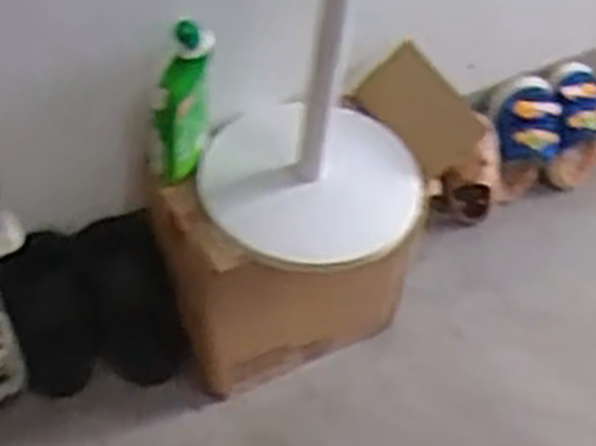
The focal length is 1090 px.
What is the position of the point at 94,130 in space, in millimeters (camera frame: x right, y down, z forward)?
(-260, -119, 1388)

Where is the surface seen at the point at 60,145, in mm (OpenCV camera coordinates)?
(-309, -101, 1408)

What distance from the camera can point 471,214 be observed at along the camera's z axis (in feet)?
6.105

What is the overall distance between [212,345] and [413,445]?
1.092ft

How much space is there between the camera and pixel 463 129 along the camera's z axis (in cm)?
166.6

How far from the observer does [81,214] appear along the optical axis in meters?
1.464

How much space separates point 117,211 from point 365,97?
17.28 inches

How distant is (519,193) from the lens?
1.913 m

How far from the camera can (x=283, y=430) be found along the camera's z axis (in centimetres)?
158.6

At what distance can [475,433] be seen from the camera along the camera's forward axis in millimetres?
1614

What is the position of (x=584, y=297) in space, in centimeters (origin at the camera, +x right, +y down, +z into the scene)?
(46.1, 12.1, 179.2)

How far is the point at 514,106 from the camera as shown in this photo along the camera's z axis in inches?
70.29

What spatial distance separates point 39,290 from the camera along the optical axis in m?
1.529

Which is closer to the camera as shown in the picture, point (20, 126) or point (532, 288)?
point (20, 126)

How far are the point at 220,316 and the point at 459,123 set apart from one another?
491 mm

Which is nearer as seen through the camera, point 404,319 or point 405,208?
point 405,208

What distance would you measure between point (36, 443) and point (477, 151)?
79.7cm

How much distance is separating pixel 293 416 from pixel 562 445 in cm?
39.1

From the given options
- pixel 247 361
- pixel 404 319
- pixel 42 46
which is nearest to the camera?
pixel 42 46

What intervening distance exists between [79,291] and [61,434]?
0.215 meters

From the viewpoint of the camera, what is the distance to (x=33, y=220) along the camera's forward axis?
1472mm

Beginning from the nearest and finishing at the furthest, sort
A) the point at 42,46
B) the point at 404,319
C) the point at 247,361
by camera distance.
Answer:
the point at 42,46 → the point at 247,361 → the point at 404,319

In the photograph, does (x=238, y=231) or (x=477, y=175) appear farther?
(x=477, y=175)
